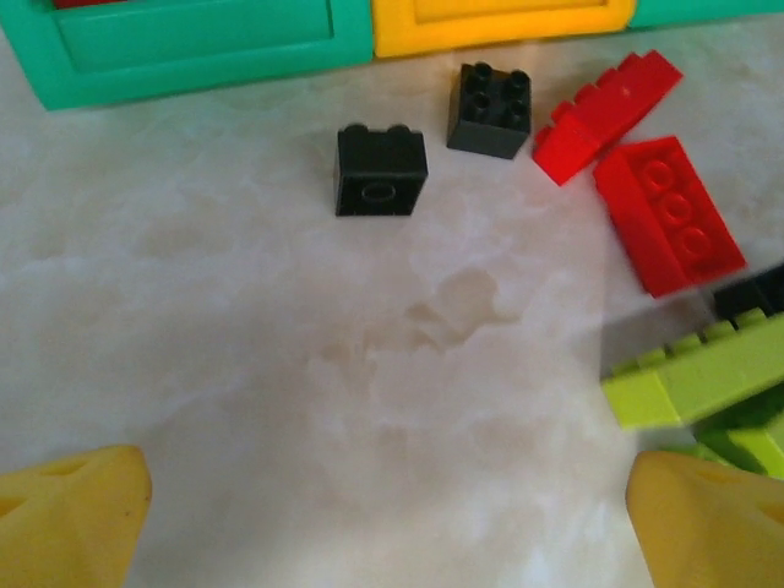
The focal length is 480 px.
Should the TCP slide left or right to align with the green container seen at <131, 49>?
Left.
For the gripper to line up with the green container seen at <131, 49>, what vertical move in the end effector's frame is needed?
Up 77mm.
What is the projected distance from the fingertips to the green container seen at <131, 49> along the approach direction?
~114mm.
